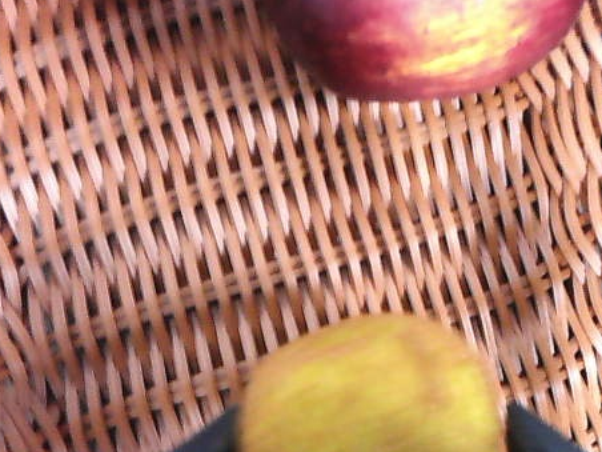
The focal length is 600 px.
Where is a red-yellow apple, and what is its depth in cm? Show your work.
Position in the image: (425, 15)
Edge pixels: (276, 28), (569, 28)
Size in the image = 569 - 276 = 293 px
True size: about 5.6 cm
Depth = focal length * true size / size in the image = 600 * 5.6 / 293 = 11.5 cm
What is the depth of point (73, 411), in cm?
14.3
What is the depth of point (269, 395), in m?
0.10
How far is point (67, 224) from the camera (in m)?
0.14
